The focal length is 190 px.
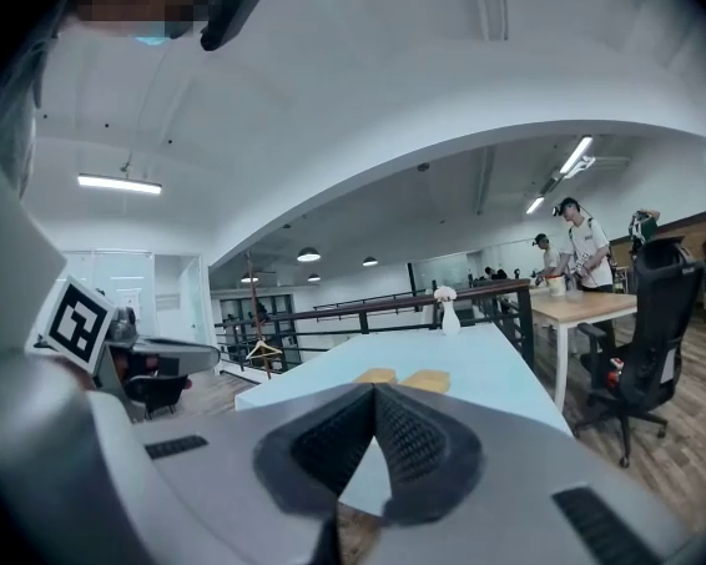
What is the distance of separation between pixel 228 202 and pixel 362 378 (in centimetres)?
378.8

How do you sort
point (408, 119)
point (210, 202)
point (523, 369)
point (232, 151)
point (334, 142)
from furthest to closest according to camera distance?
point (210, 202)
point (232, 151)
point (334, 142)
point (408, 119)
point (523, 369)

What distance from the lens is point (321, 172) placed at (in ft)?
6.002

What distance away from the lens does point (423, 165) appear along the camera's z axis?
246.9 cm

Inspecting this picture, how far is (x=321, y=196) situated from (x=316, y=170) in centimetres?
32.7

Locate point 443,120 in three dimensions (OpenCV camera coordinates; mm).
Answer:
(704, -1356, 1175)

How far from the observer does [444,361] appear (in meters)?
0.656

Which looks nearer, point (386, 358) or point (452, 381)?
point (452, 381)

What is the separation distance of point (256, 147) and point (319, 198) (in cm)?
176.1

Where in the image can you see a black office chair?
[647, 334]

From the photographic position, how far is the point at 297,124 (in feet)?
6.933

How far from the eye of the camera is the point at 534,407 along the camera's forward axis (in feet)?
0.819

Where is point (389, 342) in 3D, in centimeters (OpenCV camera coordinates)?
(22.2, 36.7, 110.1)

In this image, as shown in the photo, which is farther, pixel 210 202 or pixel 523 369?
pixel 210 202

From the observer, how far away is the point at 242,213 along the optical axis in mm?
2700

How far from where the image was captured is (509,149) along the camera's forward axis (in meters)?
2.514

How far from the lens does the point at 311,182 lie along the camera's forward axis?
6.213ft

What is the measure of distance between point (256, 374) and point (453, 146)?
151.02 inches
